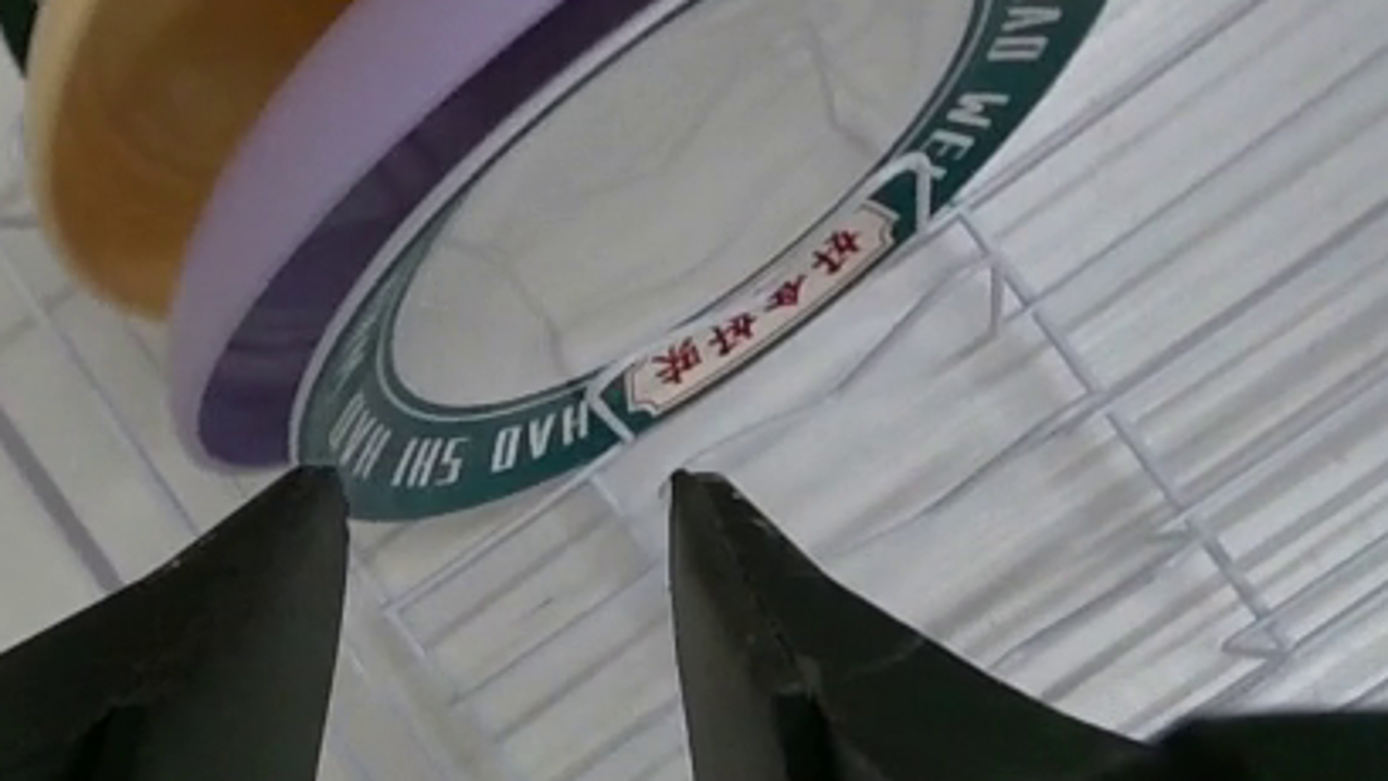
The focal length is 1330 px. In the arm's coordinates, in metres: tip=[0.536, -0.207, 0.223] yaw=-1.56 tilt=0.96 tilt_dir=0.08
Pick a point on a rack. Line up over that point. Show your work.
Rack: at (1236, 405)
Spot straight below the gripper: (604, 467)
Error right in the image ~ 0.159 m
Error up in the image ~ 0.013 m
Image right, in the arm's axes = (cos(yaw), sin(yaw)) = (cos(-1.56), sin(-1.56)) = (0.011, -1.000)
Image up, in the arm's axes = (-sin(yaw), cos(yaw)) = (1.000, 0.011)
Move = error right * image right + error up * image up = 0.159 * (0.011, -1.000) + 0.013 * (1.000, 0.011) = (0.015, -0.159) m
Target = tip + move = (0.536, -0.207) + (0.015, -0.159) = (0.551, -0.366) m
Length of the move = sqrt(0.015**2 + (-0.159)**2) = 0.160 m
Lined up to begin with (within 0.02 m)? 0.160 >= 0.02, so no
